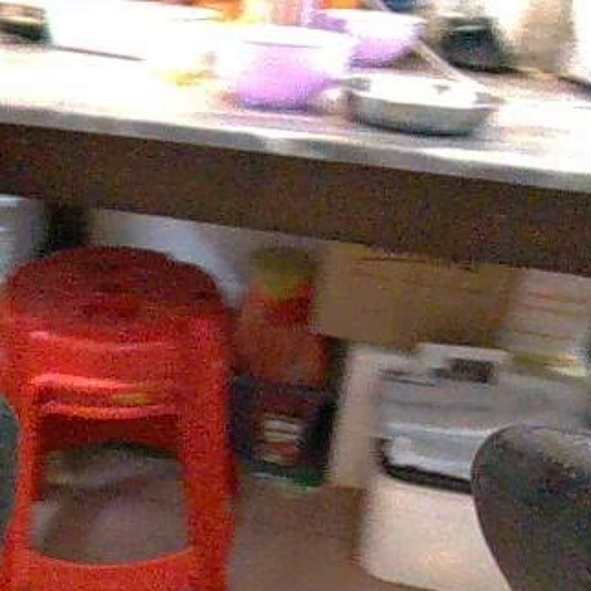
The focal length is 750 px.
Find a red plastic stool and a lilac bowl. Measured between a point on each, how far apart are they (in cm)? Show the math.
Red plastic stool: at (109, 336), depth: about 86.1 cm
Lilac bowl: at (265, 68), depth: about 67.6 cm
Gap in the image plane: about 28.4 cm
Depth gap = 86.1 - 67.6 = 18.5 cm
Total distance = sqrt(gap in the image plane^2 + depth gap^2) = sqrt(28.4^2 + 18.5^2) = 33.9 cm
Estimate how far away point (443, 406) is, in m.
1.107
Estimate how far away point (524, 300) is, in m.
1.172
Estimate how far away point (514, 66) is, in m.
1.078
